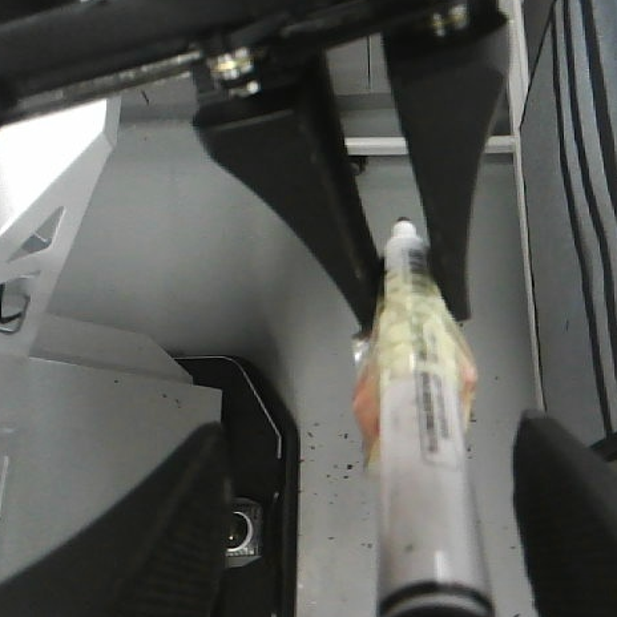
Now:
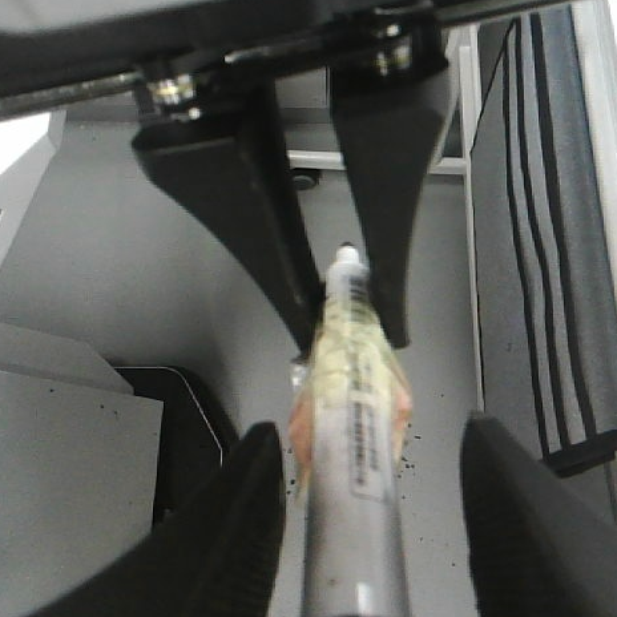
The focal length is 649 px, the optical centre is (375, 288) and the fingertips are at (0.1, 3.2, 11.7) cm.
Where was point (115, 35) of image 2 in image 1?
[172, 13]
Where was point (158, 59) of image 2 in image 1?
[216, 34]
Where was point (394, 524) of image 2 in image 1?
[469, 491]
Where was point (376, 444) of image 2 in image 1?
[445, 413]
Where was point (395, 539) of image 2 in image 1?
[471, 506]
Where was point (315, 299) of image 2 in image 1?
[375, 274]
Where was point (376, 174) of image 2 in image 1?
[436, 139]
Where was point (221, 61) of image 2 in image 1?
[276, 36]
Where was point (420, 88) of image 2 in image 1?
[478, 45]
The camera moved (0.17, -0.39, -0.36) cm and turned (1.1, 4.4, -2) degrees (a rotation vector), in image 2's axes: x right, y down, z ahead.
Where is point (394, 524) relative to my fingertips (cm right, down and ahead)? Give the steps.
In image 1: (469, 491)
Lens distortion: small
Without the rotation = (469, 491) rotated by (-1.1, -4.4, 2) degrees = (412, 505)
Disparity in y = 505 - 524 = -19 px
Pixels from centre = 505 - 288 = 217 px
Depth = (focal length × move down - pixels from centre × move ahead) / disparity = (649 × (-0.39) - 217 × (-0.36)) / (-19) = (-253.11 - (-78.12)) / (-19) = -174.99 / (-19) = 9.2 cm
Right of the camera = (x - centre x) × depth / focal length = (394 - 375) × 9.2 / 649 = 0.3 cm
Down from the camera = (y - centre y) × depth / focal length = (524 - 288) × 9.2 / 649 = 3.3 cm
From the fingertips = (right, down, depth) - fingertips = (0.3, 3.3, 9.2) - (0.1, 3.2, 11.7) = (0.2, 0.1, -2.5) cm
Is that point where the fingertips would close? yes
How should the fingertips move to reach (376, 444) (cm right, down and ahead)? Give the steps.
In image 1: (445, 413)
Lens distortion: small
Without the rotation = (445, 413) rotated by (-1.1, -4.4, 2) degrees = (390, 427)
Disparity in y = 427 - 444 = -17 px
Pixels from centre = 427 - 288 = 139 px
Depth = (focal length × move down - pixels from centre × move ahead) / disparity = (649 × (-0.39) - 139 × (-0.36)) / (-17) = (-253.11 - (-50.04)) / (-17) = -203.07 / (-17) = 11.9 cm
Right of the camera = (x - centre x) × depth / focal length = (376 - 375) × 11.9 / 649 = 0.0 cm
Down from the camera = (y - centre y) × depth / focal length = (444 - 288) × 11.9 / 649 = 2.9 cm
From the fingertips = (right, down, depth) - fingertips = (0.0, 2.9, 11.9) - (0.1, 3.2, 11.7) = (-0.1, -0.3, 0.2) cm
Is that point where the fingertips would close? yes
